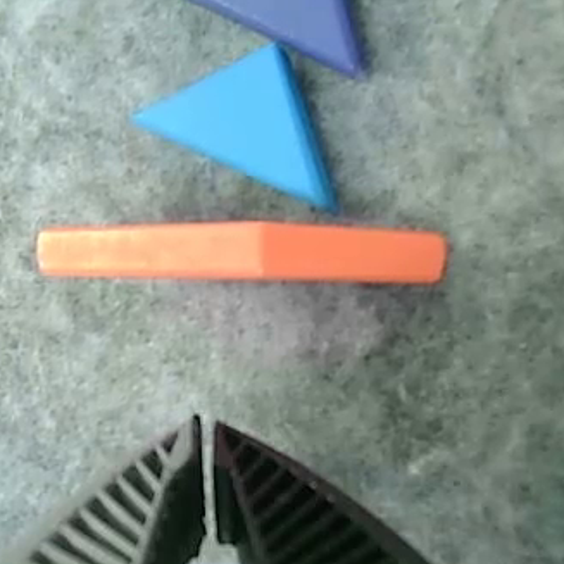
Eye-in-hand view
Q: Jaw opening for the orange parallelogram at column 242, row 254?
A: That'd be about 1.0cm.
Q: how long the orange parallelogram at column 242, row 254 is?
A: It's about 8.4cm long.
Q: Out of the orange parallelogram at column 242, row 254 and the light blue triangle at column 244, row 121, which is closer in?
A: The orange parallelogram is the nearer one.
